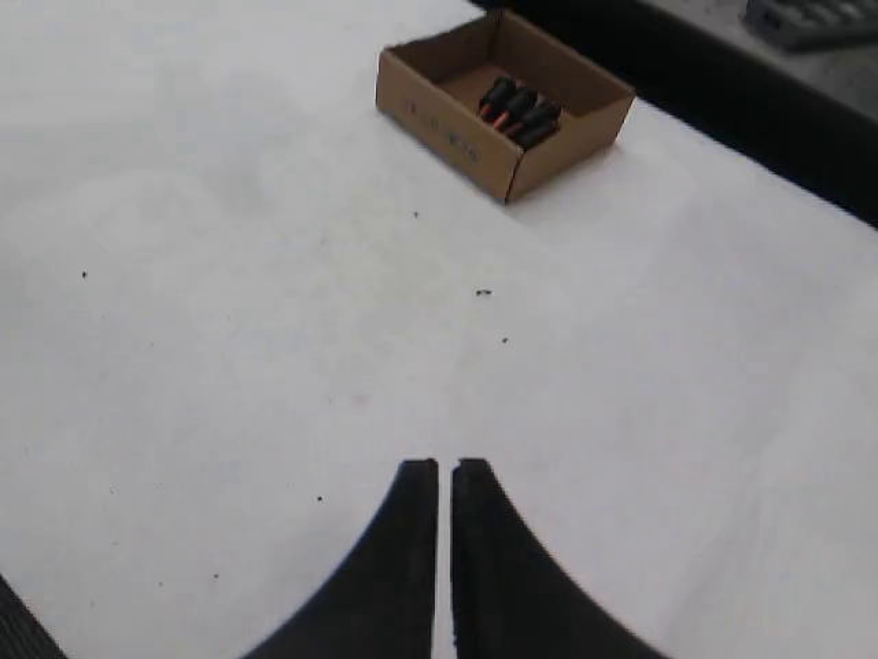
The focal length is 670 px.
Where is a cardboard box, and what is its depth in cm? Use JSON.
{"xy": [431, 65], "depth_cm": 52.3}
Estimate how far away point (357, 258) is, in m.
0.41
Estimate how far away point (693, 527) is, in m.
0.34
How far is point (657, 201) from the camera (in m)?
0.49
